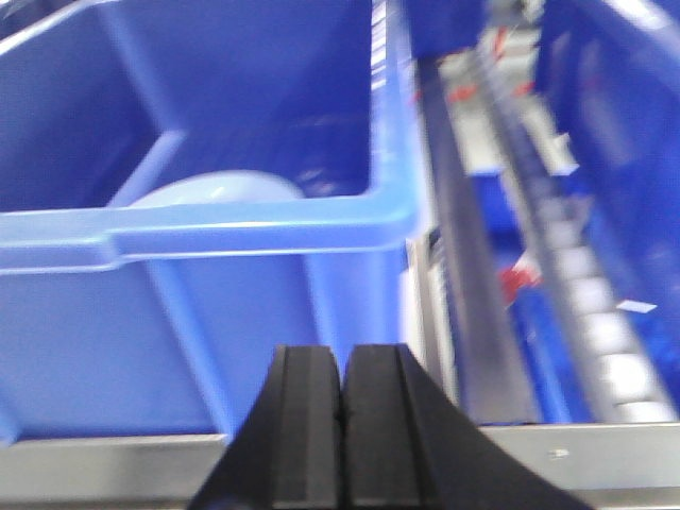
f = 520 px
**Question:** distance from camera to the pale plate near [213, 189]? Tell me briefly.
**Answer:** The pale plate near [213, 189] sits 50.3 centimetres from the camera.

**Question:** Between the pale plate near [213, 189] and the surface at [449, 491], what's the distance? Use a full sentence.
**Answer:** The distance from the pale plate near [213, 189] to the surface at [449, 491] is 46.4 centimetres.

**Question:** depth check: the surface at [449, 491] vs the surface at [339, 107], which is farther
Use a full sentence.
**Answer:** Comparing the surface at [339, 107] and the surface at [449, 491], the more distant object is the surface at [339, 107].

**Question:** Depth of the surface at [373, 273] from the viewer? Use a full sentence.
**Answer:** The distance between the lens and the surface at [373, 273] is 21.1 centimetres.

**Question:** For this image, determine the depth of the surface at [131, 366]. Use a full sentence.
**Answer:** Seen from the camera, the surface at [131, 366] lies at a depth of 25.7 centimetres.

